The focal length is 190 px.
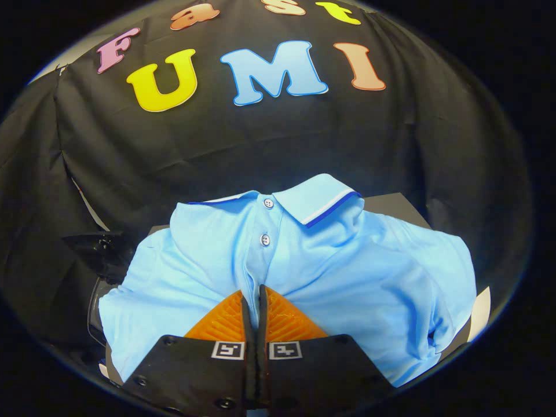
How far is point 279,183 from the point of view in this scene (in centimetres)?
81.8

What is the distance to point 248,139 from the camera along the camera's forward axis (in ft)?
2.26

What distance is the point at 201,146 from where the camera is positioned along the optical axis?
0.68 meters

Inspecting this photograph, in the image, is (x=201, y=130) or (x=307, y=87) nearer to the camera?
(x=307, y=87)

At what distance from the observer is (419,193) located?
811mm

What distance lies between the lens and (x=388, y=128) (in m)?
0.65

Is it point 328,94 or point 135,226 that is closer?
point 328,94

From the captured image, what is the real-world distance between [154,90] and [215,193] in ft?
2.01

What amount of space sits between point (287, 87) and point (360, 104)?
29.5 cm

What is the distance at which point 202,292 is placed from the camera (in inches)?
5.48

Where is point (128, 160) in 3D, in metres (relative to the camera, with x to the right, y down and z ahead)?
(-0.644, -0.256, 0.615)

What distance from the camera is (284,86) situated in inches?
22.05

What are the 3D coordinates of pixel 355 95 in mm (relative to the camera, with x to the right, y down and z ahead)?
(319, -506, 572)

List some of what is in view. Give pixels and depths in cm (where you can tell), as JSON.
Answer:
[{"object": "washing machine", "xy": [100, 252], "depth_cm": 29.0}, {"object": "light blue polo shirt", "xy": [346, 260]}]

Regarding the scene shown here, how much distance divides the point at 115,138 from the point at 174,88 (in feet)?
1.16

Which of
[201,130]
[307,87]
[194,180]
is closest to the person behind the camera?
[307,87]

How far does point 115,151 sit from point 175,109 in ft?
1.14

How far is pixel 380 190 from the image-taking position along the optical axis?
86.0 cm
